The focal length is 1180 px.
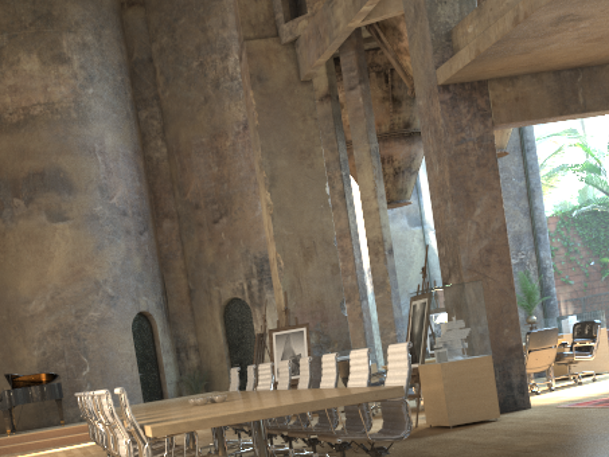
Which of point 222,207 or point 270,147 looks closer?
point 270,147

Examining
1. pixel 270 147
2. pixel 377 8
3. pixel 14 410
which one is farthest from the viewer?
pixel 14 410

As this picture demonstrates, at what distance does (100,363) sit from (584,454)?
18776 millimetres

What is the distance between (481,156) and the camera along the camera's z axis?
14.4 m

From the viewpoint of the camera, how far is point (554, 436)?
10.4 m

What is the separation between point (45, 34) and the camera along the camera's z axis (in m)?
27.0

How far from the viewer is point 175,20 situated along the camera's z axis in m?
28.6

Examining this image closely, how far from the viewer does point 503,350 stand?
556 inches

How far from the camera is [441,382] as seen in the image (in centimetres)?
1297

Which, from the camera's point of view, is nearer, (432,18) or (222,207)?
(432,18)

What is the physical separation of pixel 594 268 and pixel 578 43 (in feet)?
86.1

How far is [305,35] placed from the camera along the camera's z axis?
67.7 feet

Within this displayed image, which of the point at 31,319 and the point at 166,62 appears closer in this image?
the point at 31,319

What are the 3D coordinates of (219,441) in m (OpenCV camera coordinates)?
(-0.70, 1.76, 9.76)

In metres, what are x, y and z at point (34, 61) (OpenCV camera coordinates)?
(-5.96, -3.64, 26.81)

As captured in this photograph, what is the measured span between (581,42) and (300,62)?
327 inches

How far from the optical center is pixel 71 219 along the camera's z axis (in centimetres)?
2655

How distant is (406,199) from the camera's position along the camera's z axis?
23.9 metres

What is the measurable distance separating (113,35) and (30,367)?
7.98 m

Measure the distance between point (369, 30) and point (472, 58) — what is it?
673 cm

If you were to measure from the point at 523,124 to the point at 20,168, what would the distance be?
1469 centimetres

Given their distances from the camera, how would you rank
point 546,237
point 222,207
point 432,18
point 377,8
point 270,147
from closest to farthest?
point 432,18 → point 377,8 → point 270,147 → point 222,207 → point 546,237

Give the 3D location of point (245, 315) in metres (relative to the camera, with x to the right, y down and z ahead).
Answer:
(-1.38, 2.01, 27.83)
